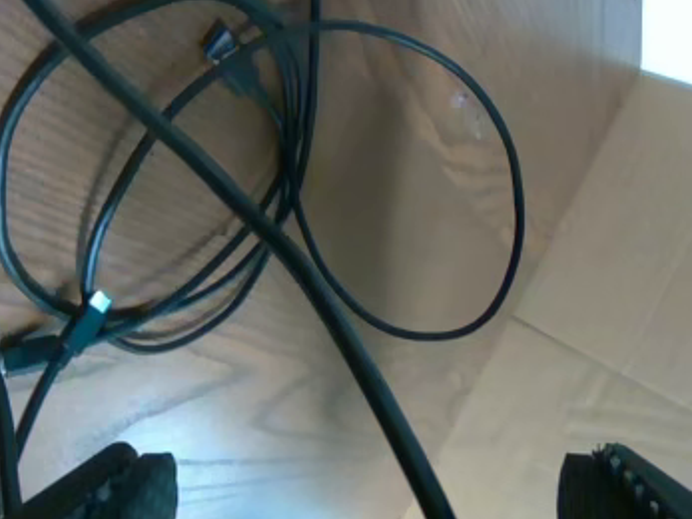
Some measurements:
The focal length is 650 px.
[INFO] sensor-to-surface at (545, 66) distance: 595 millimeters
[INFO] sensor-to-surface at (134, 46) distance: 228 millimeters
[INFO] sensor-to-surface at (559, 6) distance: 555 millimeters
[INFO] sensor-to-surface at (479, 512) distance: 905 millimeters
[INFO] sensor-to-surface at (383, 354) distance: 581 millimeters
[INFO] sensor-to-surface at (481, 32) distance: 450 millimeters
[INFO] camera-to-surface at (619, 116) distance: 945 millimeters
